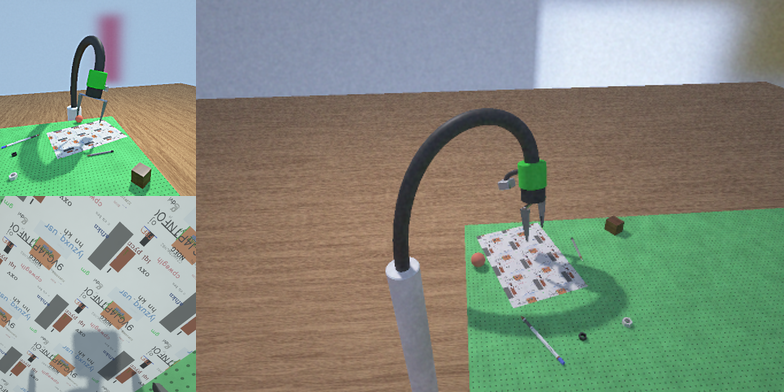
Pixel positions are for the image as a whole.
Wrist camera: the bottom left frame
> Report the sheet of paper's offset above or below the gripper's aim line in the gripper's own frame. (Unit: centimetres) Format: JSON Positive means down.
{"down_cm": -4.8}
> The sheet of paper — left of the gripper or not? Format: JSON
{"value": false}
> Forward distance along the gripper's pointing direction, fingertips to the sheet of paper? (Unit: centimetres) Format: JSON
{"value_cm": 6.9}
